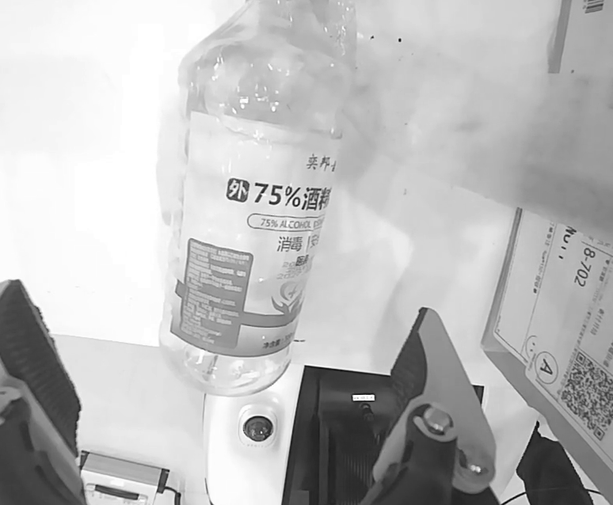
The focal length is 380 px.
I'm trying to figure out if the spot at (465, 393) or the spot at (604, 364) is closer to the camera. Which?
The spot at (465, 393).
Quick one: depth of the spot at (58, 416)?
8.0 cm.
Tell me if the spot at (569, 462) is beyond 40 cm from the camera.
Yes.
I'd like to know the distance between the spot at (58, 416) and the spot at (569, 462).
120.7 cm.
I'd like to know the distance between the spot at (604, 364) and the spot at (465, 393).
10.8 cm.
